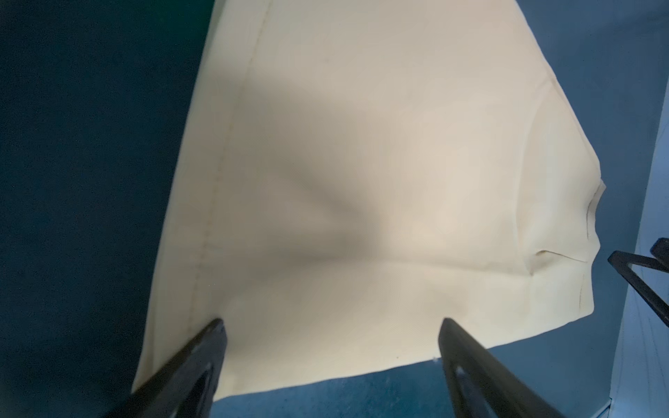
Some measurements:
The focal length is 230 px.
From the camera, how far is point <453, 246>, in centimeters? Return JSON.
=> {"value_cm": 14.7}
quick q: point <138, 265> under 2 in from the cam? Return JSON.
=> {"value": false}
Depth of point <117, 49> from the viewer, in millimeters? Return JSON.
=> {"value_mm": 76}
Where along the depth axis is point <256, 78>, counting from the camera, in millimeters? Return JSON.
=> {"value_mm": 89}
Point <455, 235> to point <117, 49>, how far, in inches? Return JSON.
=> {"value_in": 6.9}
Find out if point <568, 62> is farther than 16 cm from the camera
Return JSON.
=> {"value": true}
